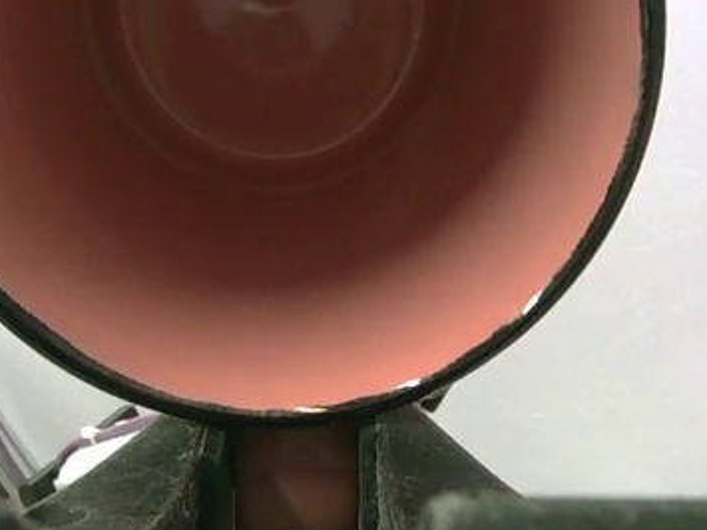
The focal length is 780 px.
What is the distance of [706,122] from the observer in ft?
2.351

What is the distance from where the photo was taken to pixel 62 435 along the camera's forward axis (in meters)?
0.825

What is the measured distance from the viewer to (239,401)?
102mm

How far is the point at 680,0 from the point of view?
0.700 m

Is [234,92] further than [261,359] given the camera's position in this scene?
Yes

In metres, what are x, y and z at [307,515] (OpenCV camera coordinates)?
(-0.007, 0.036, 0.113)

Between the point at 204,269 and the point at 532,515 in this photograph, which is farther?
the point at 204,269

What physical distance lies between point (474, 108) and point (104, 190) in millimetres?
63

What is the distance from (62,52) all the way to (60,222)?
0.091 feet

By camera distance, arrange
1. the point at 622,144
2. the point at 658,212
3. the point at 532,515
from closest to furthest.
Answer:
the point at 532,515, the point at 622,144, the point at 658,212

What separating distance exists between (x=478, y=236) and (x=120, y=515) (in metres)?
0.069

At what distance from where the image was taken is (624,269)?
74.8 centimetres

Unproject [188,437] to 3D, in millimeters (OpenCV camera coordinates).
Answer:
(-21, 22, 99)

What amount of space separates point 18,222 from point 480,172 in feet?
0.230

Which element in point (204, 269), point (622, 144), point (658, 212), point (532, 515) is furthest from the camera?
point (658, 212)

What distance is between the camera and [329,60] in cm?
14.4

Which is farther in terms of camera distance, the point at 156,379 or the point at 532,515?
the point at 156,379

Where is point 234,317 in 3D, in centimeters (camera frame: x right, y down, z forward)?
(-1.8, 0.8, 11.9)

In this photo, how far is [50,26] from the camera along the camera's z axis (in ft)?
0.382

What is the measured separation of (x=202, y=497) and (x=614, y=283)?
0.719 metres

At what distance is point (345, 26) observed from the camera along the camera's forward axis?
0.142 metres

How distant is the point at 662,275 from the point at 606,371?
0.107 meters

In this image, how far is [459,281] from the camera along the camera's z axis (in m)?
0.117
